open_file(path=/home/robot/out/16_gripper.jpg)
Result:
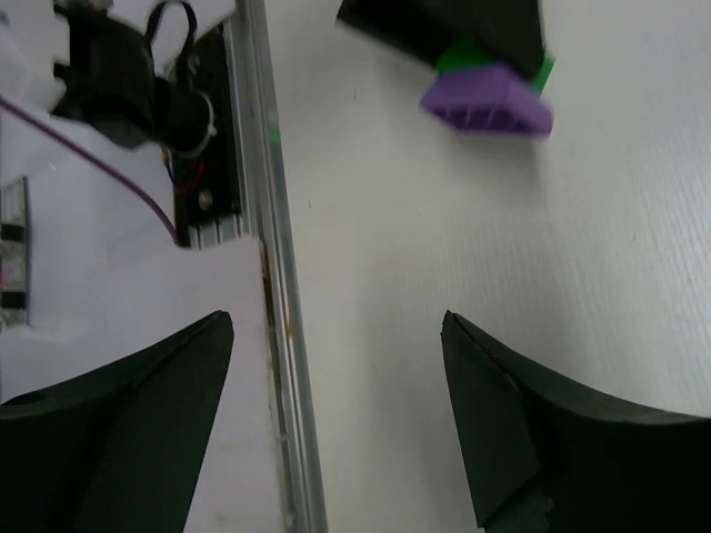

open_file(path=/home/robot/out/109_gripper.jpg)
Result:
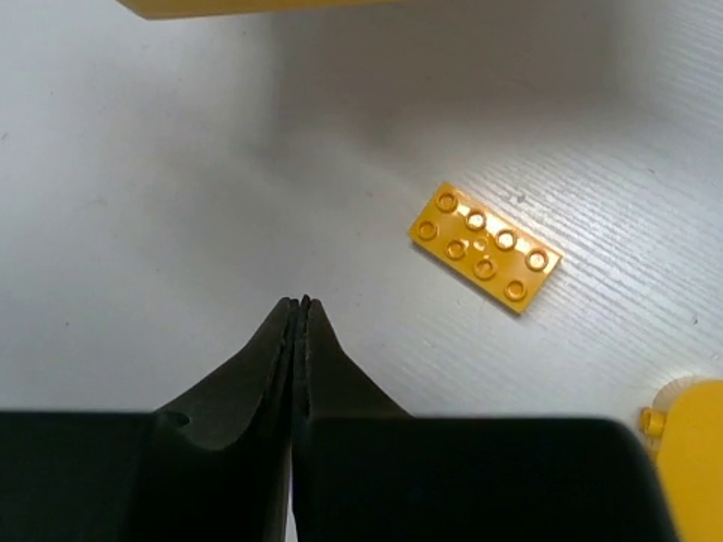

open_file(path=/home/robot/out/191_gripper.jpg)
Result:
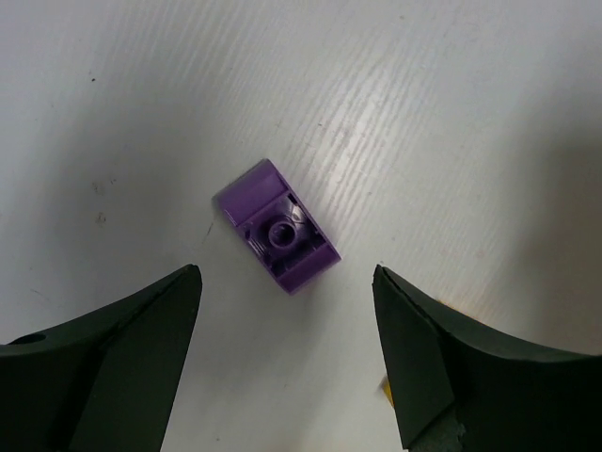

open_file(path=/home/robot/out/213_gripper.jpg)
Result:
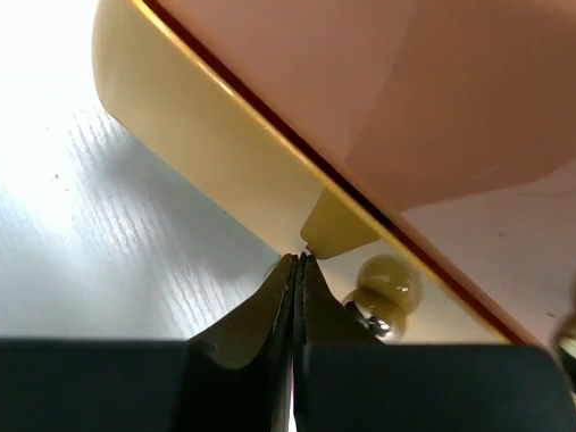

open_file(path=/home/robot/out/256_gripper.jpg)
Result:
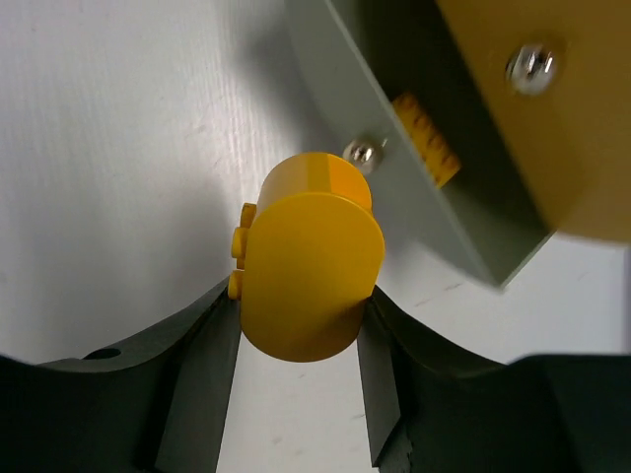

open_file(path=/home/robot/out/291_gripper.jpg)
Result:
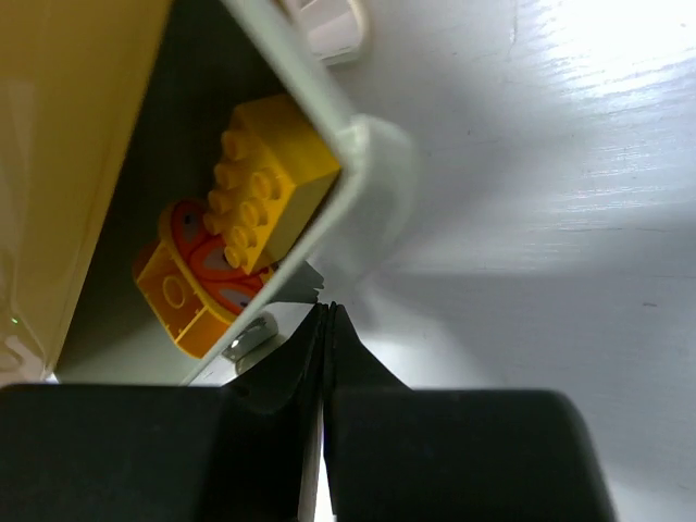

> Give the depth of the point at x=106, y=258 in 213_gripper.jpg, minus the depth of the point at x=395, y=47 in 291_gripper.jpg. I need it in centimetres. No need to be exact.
9
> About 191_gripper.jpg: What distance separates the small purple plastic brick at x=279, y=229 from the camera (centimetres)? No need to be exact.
17
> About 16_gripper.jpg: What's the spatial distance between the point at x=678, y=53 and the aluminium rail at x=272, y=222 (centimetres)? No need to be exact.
31
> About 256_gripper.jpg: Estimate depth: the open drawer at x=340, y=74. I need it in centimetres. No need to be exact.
20
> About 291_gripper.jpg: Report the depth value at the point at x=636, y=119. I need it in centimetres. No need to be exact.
11
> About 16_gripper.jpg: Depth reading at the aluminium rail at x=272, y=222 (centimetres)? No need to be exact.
40
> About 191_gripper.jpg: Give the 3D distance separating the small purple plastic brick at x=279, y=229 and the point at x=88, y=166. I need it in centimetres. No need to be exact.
10
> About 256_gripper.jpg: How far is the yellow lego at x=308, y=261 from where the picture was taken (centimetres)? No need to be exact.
11
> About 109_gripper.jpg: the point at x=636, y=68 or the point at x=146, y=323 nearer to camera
point at x=636, y=68
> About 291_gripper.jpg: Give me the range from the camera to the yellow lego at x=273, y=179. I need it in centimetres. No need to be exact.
11
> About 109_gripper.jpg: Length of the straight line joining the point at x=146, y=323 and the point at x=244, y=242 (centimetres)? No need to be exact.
8
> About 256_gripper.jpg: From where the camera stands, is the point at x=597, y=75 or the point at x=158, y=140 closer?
point at x=597, y=75
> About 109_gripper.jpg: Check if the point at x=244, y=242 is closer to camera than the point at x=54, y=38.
yep
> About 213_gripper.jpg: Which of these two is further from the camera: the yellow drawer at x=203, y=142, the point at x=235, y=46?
yellow drawer at x=203, y=142
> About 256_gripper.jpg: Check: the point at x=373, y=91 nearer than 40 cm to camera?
yep
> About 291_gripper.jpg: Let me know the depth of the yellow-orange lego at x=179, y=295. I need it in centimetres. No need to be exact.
16
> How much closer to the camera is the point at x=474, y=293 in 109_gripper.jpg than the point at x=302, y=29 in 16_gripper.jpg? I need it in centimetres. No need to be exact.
10
